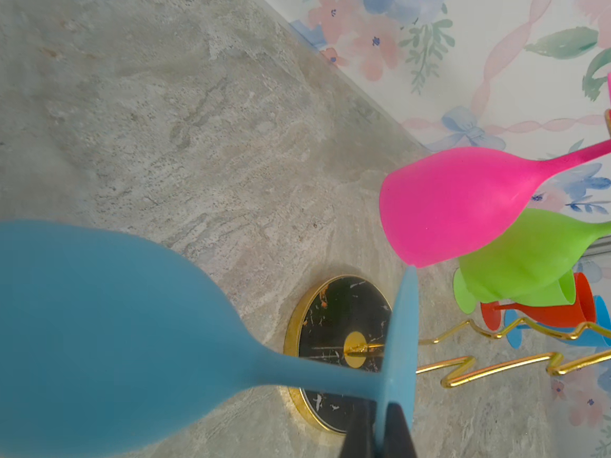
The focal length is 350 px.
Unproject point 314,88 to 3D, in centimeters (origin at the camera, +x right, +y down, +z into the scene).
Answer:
(1.6, -17.5, 47.4)

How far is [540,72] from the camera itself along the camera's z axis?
459 millimetres

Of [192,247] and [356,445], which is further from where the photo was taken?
[192,247]

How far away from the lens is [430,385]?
1.563ft

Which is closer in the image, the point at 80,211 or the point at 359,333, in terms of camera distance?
the point at 80,211

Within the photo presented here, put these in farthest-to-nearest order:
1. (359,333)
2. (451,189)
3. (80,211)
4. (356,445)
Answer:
(359,333)
(80,211)
(451,189)
(356,445)

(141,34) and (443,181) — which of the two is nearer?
(443,181)

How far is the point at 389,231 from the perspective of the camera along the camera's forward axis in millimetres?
274

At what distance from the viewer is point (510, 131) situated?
22.08 inches

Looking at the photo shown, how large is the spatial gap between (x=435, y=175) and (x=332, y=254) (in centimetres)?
20.4

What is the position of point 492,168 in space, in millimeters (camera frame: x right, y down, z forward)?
(127, -38, 220)

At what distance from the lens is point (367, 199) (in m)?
0.485

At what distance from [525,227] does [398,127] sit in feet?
1.064

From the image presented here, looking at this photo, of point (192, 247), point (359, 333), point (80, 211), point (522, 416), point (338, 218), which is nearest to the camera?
point (80, 211)

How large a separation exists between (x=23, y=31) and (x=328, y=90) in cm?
30.1

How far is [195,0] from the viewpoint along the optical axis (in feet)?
1.304

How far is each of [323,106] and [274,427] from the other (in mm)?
354

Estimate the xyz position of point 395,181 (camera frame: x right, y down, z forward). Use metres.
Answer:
(0.073, -0.035, 0.273)

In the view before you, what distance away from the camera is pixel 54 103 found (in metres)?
0.306

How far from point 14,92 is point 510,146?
648mm

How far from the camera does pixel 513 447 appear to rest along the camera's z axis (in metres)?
0.564

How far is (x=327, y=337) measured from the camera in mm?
370

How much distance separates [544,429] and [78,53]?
893 millimetres
